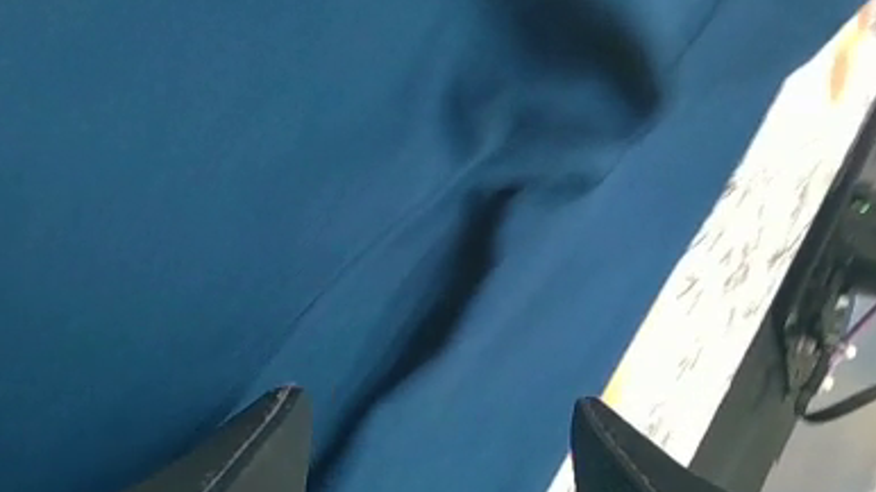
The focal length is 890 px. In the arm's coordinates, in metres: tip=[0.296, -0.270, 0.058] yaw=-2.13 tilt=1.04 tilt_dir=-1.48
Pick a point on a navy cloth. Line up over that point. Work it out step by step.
Navy cloth: at (350, 73)
Going straight down, the gripper lands at: (281, 361)
Gap right in the image ≈ 0.018 m
Gap up in the image ≈ 0.052 m
Image right, in the arm's axes = (cos(yaw), sin(yaw)) = (cos(-2.13), sin(-2.13)) = (-0.531, -0.848)
Image up, in the arm's axes = (-sin(yaw), cos(yaw)) = (0.848, -0.531)
Move = gap right × image right + gap up × image up = 0.018 × (-0.531, -0.848) + 0.052 × (0.848, -0.531) = (0.035, -0.043) m
Target = tip + move = (0.296, -0.270) + (0.035, -0.043) = (0.331, -0.313) m
Length of the move = √(0.035² + (-0.043)²) = 0.055 m
Already lined up (within 0.02 m)? 0.055 ≥ 0.02, so no
